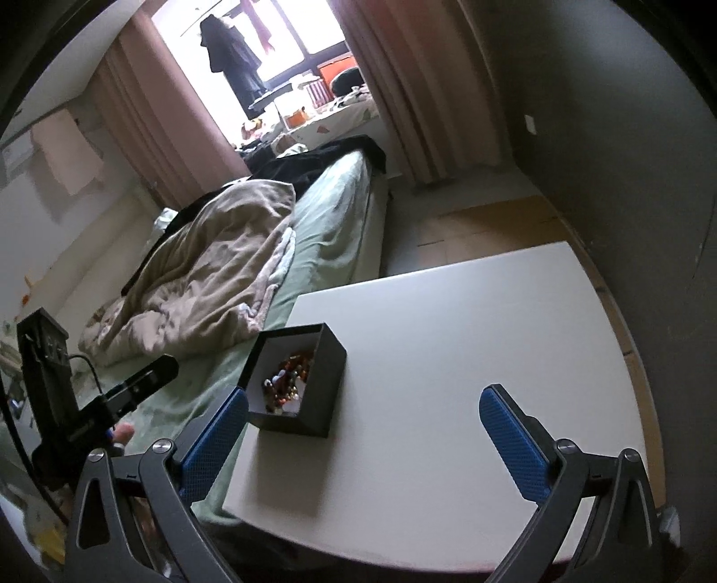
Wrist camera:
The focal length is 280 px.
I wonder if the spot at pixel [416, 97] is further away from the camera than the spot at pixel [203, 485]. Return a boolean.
true

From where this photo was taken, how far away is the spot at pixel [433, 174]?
144.4 centimetres

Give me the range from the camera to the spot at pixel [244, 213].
65.0 centimetres

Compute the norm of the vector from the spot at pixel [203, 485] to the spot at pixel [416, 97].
160.0 centimetres

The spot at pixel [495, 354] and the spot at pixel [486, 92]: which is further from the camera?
the spot at pixel [486, 92]

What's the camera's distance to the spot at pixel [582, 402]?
17.5 centimetres

